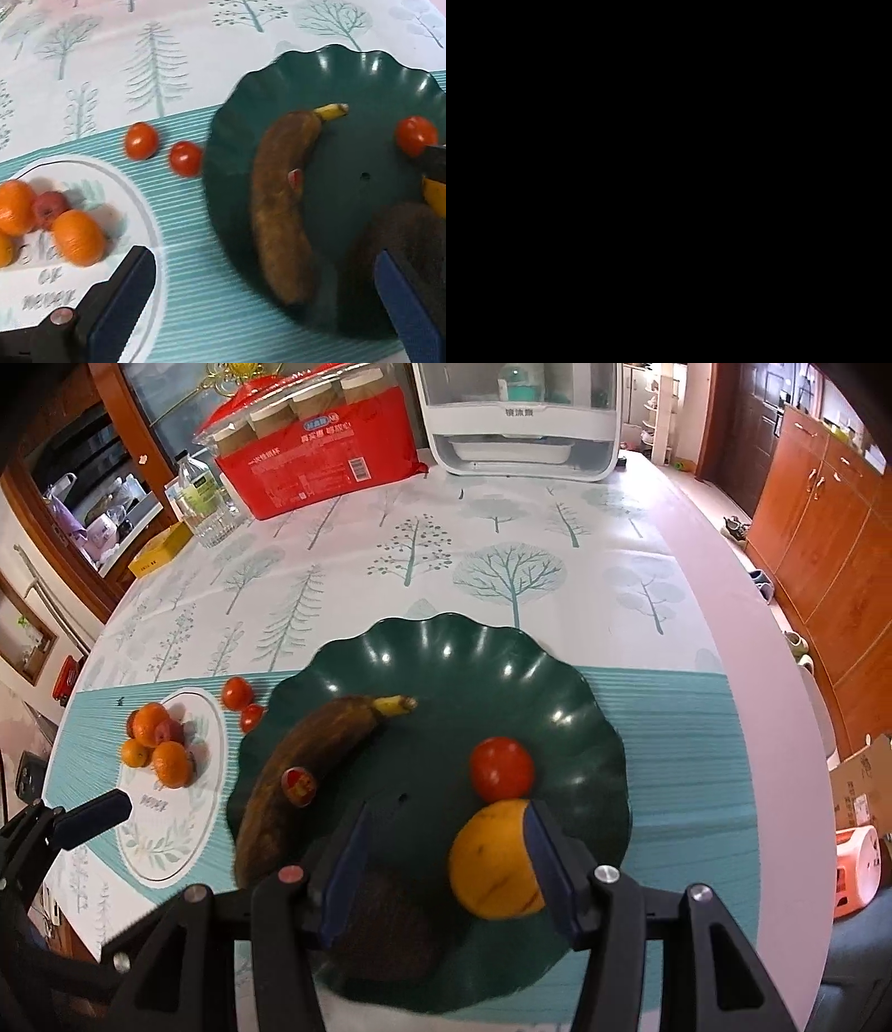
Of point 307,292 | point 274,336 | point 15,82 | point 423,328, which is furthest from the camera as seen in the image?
point 15,82

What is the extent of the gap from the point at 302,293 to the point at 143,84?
231 mm

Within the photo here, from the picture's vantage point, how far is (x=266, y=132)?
221mm

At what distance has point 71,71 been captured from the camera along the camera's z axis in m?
0.312

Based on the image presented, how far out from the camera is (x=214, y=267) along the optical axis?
0.702 feet

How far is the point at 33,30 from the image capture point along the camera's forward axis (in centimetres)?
36.2

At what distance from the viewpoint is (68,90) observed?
0.982 feet

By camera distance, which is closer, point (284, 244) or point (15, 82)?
point (284, 244)

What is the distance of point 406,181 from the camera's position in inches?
8.53

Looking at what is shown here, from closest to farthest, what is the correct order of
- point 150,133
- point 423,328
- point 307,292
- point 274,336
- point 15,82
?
1. point 423,328
2. point 307,292
3. point 274,336
4. point 150,133
5. point 15,82

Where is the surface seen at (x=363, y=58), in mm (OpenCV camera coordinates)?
(125, -111, 255)

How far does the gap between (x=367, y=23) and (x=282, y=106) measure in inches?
6.97

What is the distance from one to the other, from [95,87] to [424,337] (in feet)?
1.064

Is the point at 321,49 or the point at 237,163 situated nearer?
the point at 237,163

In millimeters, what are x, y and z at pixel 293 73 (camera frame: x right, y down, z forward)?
(59, -91, 257)

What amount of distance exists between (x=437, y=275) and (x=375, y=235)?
4.5 cm

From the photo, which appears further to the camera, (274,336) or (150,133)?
(150,133)

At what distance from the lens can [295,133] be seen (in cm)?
21.3

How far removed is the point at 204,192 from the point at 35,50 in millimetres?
318

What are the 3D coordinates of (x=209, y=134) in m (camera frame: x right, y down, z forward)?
(-0.010, -0.034, 0.228)

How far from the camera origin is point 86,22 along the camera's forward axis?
0.351 meters

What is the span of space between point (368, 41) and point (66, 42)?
1.162 feet

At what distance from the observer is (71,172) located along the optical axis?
10.08 inches
